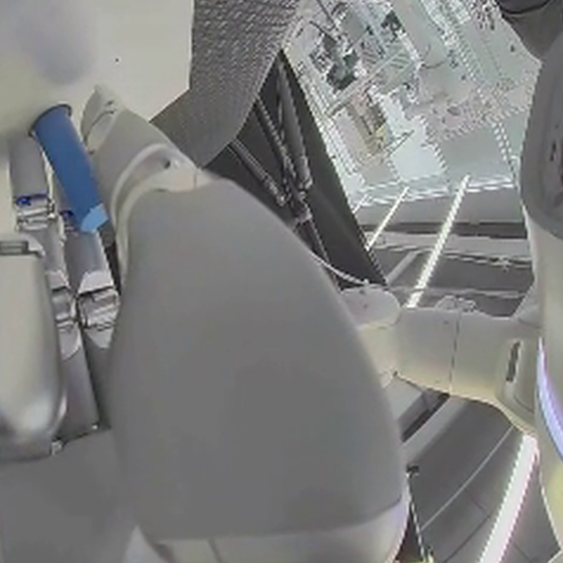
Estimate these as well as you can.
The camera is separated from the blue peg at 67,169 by 96 millimetres.
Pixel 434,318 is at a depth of 457 millimetres.
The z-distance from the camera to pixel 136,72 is 139 millimetres.
